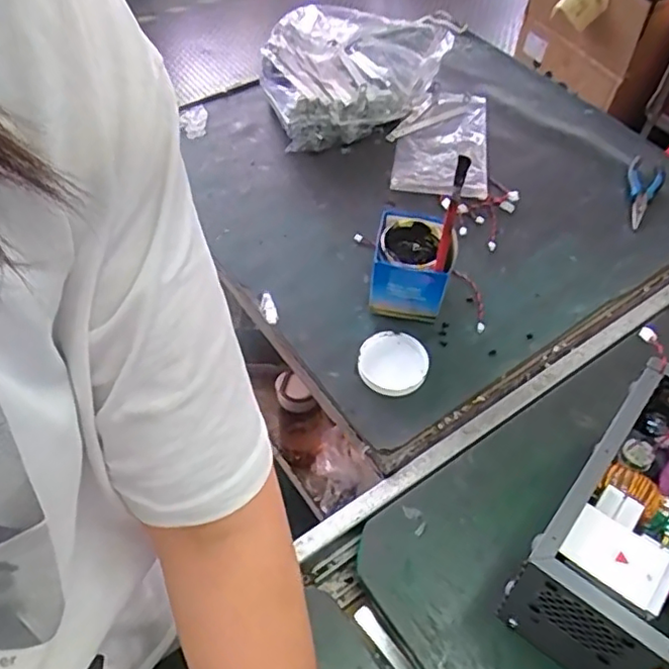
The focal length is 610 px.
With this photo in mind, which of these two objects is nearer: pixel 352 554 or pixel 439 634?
pixel 439 634

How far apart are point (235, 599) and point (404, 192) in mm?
717

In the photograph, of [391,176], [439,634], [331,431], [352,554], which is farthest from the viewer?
[331,431]

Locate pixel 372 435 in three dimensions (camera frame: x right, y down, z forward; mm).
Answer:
(44, 118, 709)

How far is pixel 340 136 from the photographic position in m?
1.003

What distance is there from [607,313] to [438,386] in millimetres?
276

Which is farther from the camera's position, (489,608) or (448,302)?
(448,302)

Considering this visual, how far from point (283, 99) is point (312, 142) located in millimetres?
90

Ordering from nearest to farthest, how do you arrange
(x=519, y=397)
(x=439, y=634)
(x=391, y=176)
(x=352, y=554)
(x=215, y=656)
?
(x=215, y=656) → (x=439, y=634) → (x=352, y=554) → (x=519, y=397) → (x=391, y=176)

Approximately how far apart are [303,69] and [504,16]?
1.696 metres

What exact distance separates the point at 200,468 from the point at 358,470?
0.745m

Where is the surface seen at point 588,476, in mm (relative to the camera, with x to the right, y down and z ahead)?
(218, 122, 520)

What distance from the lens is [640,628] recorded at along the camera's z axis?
0.444 meters

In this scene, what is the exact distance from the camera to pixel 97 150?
0.227 m

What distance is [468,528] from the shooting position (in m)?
0.634

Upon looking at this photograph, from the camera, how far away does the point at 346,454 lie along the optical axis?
105.2 centimetres

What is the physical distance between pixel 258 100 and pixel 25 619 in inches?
37.45

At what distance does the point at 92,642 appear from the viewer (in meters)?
0.373

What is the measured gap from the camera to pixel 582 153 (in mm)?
977

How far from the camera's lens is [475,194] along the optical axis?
3.039 feet

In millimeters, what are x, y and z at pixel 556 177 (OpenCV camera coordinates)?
(368, -260, 1005)

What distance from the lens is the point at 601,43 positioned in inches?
64.79

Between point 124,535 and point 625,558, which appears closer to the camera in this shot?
point 124,535
